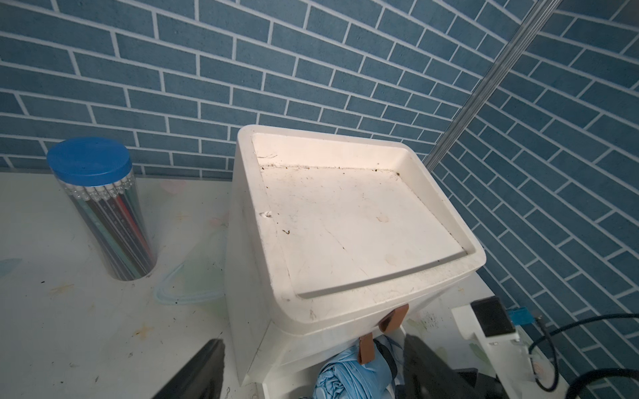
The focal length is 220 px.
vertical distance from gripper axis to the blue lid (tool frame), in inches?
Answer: 1.1 up
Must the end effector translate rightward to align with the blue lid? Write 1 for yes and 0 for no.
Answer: 0
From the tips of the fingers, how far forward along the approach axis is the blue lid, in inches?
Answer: 7.0
